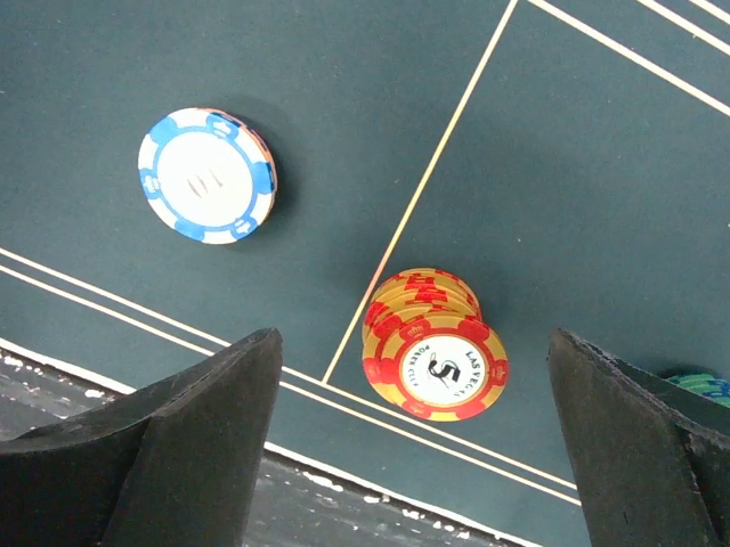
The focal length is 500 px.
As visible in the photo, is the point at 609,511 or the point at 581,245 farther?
the point at 581,245

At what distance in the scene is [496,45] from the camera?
0.139m

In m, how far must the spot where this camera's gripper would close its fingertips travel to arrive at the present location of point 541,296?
0.056

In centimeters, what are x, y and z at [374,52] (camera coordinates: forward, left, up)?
(14.5, -0.3, 6.4)

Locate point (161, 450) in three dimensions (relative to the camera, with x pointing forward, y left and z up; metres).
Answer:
(0.082, 0.032, -0.028)

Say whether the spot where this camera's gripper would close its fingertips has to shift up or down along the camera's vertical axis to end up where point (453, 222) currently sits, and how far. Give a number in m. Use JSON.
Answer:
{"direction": "up", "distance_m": 0.045}

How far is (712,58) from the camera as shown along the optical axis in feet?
0.428

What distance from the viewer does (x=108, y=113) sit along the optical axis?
0.165 metres

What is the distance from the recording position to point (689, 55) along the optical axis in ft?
0.430

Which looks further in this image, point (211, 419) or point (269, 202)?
point (269, 202)

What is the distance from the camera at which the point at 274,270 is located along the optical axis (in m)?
0.180

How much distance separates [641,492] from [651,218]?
99 millimetres

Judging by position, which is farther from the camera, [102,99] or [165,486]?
[102,99]

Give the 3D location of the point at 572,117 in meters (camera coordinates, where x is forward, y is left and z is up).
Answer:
(0.143, -0.062, 0.047)

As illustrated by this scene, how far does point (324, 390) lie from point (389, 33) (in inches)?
5.15

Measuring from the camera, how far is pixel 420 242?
0.167m

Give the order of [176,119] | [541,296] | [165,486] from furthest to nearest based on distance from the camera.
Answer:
[541,296], [176,119], [165,486]

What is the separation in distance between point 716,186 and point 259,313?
161 millimetres

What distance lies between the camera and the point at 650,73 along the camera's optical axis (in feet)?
0.442

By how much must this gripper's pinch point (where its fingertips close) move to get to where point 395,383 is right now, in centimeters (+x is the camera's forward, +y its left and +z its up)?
(0.6, 0.4, -0.6)

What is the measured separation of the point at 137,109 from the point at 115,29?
23 mm

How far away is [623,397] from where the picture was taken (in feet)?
0.299

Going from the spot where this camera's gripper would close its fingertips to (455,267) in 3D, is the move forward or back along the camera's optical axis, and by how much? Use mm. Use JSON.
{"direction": "forward", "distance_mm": 22}

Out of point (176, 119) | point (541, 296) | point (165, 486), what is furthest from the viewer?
point (541, 296)

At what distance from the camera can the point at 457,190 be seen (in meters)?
0.158

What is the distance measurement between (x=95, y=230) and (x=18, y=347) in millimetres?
69

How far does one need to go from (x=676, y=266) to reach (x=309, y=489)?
0.579ft
